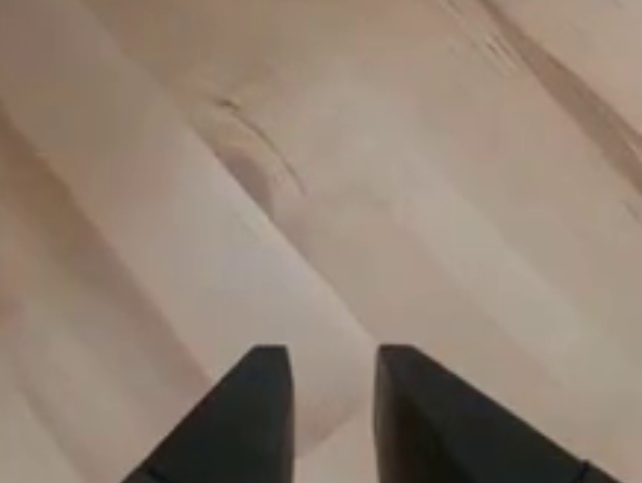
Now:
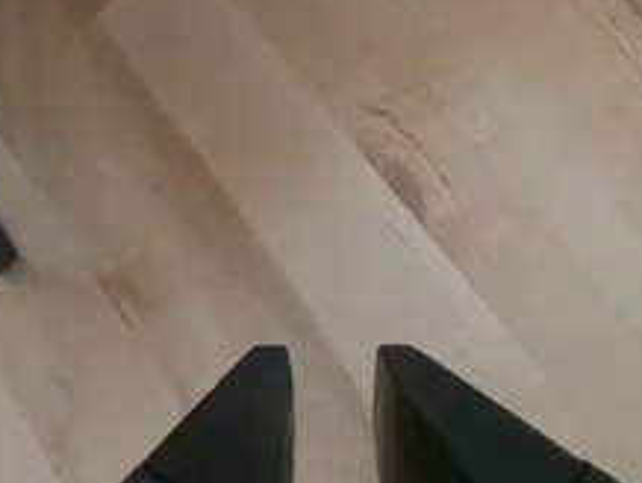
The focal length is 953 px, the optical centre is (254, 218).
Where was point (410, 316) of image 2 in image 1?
[264, 311]
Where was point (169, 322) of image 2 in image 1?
[18, 328]
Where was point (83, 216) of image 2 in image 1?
out of view
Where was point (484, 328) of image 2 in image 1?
[336, 319]
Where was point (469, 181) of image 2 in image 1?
[316, 170]
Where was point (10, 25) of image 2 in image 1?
out of view
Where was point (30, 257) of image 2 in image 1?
out of view
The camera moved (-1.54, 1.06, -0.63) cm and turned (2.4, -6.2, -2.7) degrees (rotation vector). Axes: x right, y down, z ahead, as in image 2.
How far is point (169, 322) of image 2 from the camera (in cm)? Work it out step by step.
Same point in image 1: (18, 328)
Lens distortion: small
Corrected for the turn = (18, 328) rotated by (-2.4, 6.2, 2.7) degrees = (118, 357)
Disparity in x = 118 − 169 = -51 px
Pixels from centre = 118 − 254 = -136 px
Depth = (focal length × move right − pixels from centre × move ahead) / disparity = (953 × (-1.54) − (-136) × (-0.63)) / (-51) = (-1467.62 − 85.68) / (-51) = -1553.3 / (-51) = 30.5 cm
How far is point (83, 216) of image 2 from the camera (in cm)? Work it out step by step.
Same point in image 1: out of view, so can't triangulate
Depth by eye ≈ 32.3 cm
